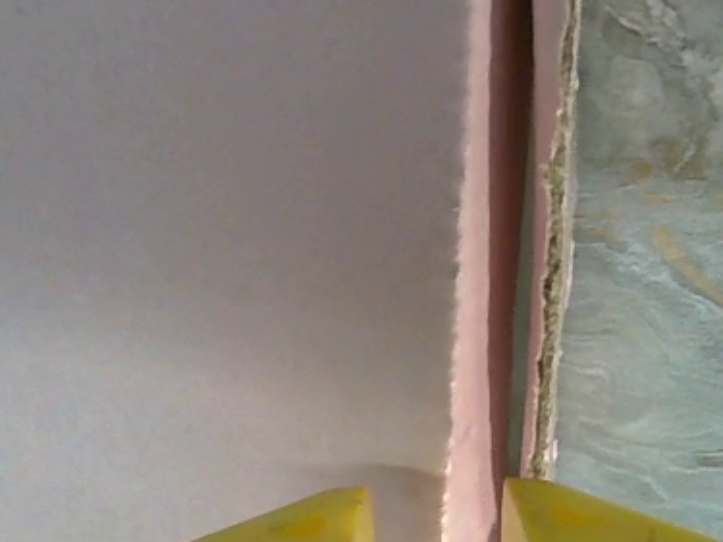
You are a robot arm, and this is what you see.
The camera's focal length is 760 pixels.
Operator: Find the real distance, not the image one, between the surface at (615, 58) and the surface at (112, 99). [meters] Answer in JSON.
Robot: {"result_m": 0.08}
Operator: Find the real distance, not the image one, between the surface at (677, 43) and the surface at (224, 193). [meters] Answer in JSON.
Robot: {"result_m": 0.07}
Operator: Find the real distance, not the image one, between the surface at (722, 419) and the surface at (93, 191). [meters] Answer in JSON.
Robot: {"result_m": 0.12}
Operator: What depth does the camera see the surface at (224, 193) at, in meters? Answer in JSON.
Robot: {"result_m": 0.11}
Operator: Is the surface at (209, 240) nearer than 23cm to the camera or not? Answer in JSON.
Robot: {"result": true}
